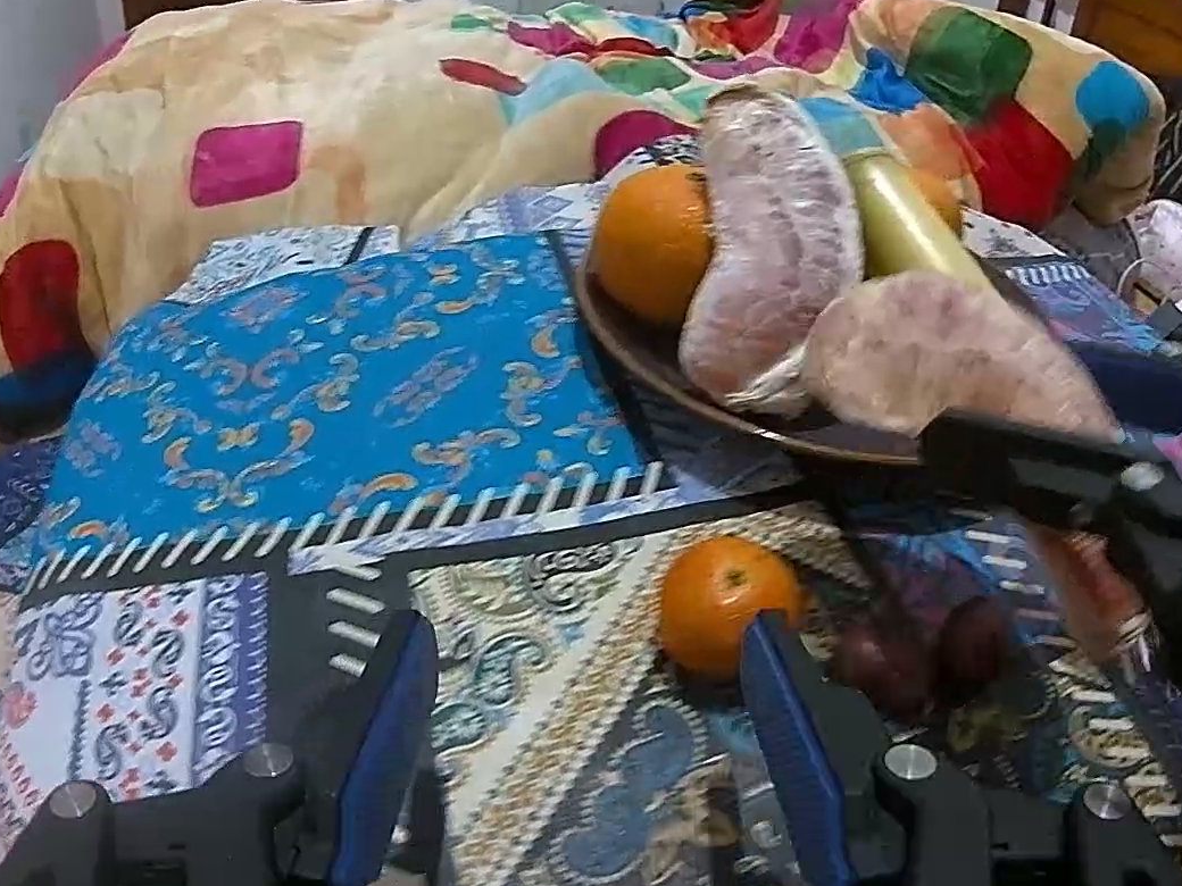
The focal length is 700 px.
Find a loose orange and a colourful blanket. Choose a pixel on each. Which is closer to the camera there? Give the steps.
Loose orange: at (727, 609), depth ≈ 14.4 cm
Colourful blanket: at (386, 126), depth ≈ 47.4 cm
Comparison: 14.4 < 47.4
Closer: loose orange
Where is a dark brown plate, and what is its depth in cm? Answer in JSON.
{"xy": [704, 387], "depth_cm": 19.7}
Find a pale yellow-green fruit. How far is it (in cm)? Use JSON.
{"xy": [913, 234], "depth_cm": 20.7}
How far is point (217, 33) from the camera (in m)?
0.53
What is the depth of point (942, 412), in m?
0.13
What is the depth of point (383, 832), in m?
0.08
